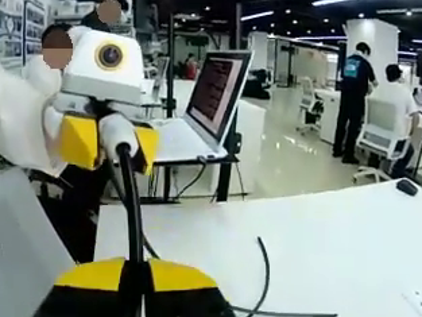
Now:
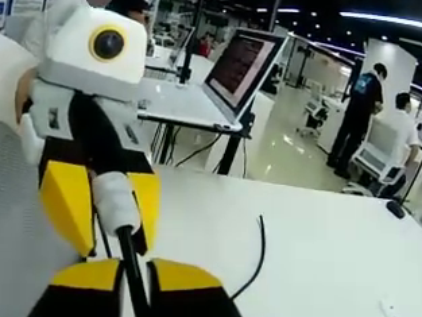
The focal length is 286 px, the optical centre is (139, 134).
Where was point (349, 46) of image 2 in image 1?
[330, 33]
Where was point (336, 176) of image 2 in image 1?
[345, 164]
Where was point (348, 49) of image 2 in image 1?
[329, 36]
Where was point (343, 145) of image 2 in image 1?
[345, 132]
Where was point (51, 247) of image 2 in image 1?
hidden
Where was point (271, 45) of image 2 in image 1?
[239, 63]
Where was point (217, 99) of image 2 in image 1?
[199, 128]
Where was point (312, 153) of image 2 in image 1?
[316, 148]
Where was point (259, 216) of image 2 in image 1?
[258, 238]
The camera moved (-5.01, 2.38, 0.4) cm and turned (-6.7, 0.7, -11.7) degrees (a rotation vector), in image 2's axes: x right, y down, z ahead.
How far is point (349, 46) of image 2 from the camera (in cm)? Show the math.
Same point in image 1: (330, 33)
Lens distortion: too large to triangulate
Depth by eye ≈ 482.6 cm
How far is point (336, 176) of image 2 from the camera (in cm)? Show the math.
Same point in image 1: (345, 164)
Lens distortion: too large to triangulate
Depth by eye ≈ 308.0 cm
